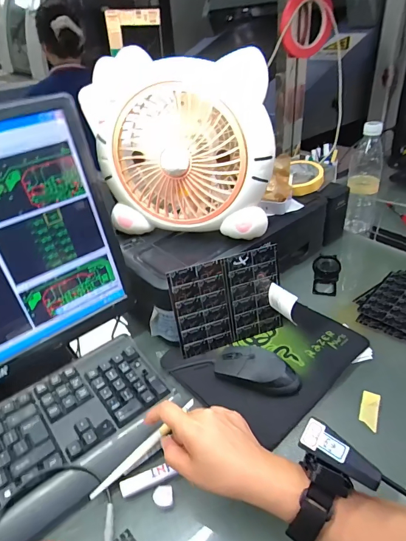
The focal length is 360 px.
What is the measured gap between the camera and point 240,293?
21.13 inches

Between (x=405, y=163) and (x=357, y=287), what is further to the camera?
(x=405, y=163)

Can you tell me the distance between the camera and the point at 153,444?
1.381 feet

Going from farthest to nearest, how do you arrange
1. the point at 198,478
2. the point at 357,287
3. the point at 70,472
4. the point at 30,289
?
1. the point at 357,287
2. the point at 30,289
3. the point at 70,472
4. the point at 198,478

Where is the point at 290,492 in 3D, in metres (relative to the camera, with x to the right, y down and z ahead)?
(0.078, 0.198, 0.322)

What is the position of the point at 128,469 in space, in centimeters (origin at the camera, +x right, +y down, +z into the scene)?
(-8.4, 22.5, 40.7)

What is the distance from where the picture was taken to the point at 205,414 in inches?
14.81

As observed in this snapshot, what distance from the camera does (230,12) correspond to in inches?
78.72

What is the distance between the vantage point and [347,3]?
1445 mm

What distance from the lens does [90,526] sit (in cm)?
36.9

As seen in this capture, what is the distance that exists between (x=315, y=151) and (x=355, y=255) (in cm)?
28.3

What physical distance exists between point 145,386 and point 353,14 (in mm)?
1684

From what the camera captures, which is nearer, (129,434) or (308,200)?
(129,434)

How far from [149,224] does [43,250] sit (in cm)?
18.0

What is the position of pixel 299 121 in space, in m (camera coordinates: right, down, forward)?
(0.229, -0.352, 0.855)

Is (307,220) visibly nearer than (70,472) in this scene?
No

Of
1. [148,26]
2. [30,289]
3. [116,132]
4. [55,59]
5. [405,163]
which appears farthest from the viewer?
[148,26]

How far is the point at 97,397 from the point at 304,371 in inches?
11.11

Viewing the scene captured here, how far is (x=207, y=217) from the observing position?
1.787 ft

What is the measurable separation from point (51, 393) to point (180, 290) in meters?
0.212

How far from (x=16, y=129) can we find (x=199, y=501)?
0.445 meters

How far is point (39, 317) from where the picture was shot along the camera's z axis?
1.528ft

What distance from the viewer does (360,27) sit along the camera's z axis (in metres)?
1.451
